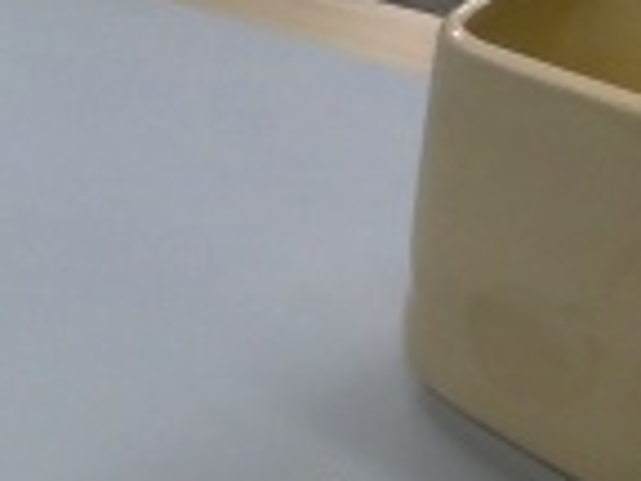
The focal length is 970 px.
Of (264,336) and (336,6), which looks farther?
(336,6)

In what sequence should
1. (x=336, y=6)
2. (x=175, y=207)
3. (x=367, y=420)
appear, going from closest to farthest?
(x=367, y=420) → (x=175, y=207) → (x=336, y=6)

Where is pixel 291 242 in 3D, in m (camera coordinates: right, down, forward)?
(-0.011, 0.001, 0.341)

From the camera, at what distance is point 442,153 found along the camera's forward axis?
23.6cm

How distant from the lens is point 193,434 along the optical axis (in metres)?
0.27

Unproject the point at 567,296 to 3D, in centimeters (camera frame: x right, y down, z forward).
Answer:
(5.3, 1.2, 23.2)

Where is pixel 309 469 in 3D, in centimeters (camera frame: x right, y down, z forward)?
(-0.4, 6.1, 26.4)

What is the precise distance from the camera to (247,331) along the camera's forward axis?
30.4 cm

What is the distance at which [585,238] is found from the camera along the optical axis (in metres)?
0.22

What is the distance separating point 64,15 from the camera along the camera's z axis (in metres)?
0.48

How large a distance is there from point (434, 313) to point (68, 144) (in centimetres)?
18.7

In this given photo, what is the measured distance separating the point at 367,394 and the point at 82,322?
9.1 cm

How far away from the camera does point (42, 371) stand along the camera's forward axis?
0.931 feet

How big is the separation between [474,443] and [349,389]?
3.6cm

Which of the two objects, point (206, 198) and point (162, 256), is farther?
point (206, 198)

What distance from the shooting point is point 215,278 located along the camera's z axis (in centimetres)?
32.4

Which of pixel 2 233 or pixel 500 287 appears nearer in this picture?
pixel 500 287

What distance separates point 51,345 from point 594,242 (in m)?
0.16

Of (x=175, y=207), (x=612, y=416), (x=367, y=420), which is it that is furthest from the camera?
(x=175, y=207)

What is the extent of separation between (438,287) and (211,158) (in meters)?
0.15

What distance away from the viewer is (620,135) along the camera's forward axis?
20.5cm

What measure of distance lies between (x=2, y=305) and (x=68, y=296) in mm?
22

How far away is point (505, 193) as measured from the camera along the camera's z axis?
0.751ft
